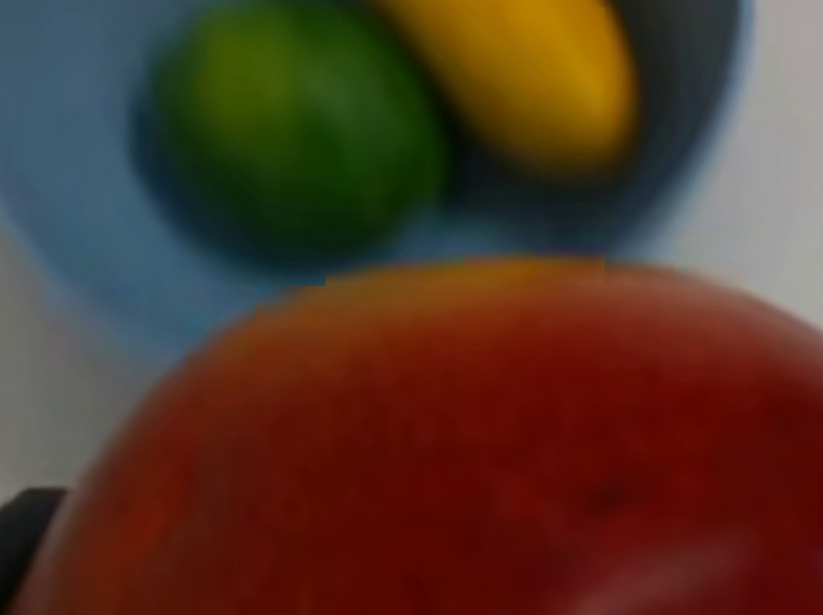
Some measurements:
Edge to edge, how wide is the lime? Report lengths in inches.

2.6

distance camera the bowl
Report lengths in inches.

13.9

